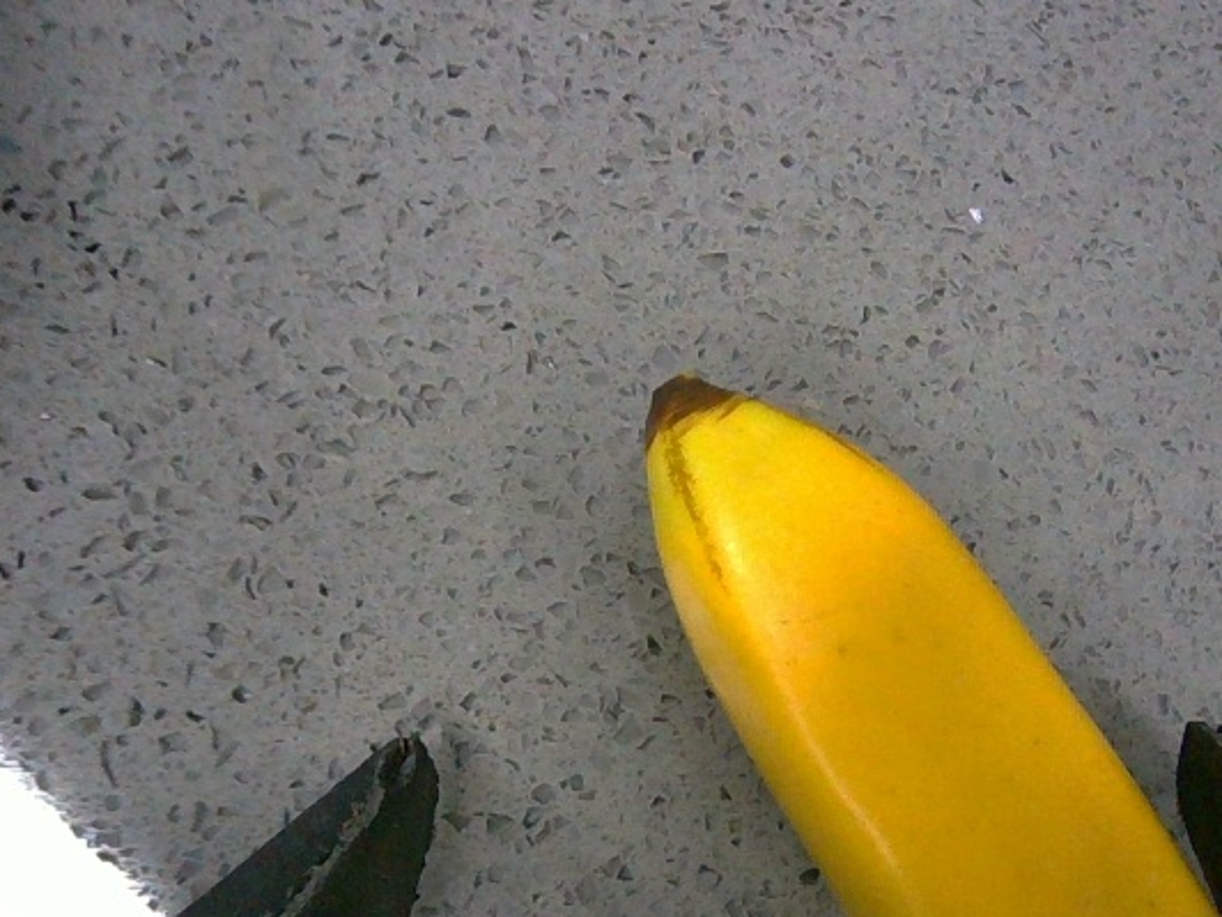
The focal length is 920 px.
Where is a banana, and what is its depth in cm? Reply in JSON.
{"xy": [933, 745], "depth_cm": 9.6}
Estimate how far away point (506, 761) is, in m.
0.117
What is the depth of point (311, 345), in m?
0.124
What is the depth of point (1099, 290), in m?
0.162
